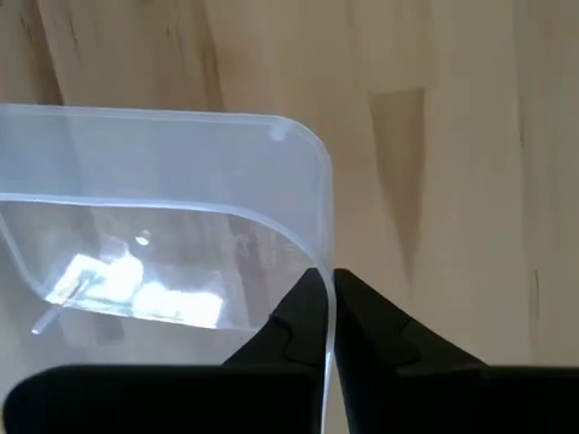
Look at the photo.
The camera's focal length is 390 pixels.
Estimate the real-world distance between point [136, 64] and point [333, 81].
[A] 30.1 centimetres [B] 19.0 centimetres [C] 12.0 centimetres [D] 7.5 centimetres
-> C
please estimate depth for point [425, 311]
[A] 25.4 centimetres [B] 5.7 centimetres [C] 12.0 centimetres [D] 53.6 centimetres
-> A
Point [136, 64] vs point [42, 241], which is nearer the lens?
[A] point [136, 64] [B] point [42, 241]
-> B
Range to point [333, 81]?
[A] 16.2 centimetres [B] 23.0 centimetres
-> B
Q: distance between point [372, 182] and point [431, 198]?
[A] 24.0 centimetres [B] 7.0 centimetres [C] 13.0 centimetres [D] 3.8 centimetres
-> D
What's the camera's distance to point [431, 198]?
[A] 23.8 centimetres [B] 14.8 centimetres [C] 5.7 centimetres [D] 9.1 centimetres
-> A
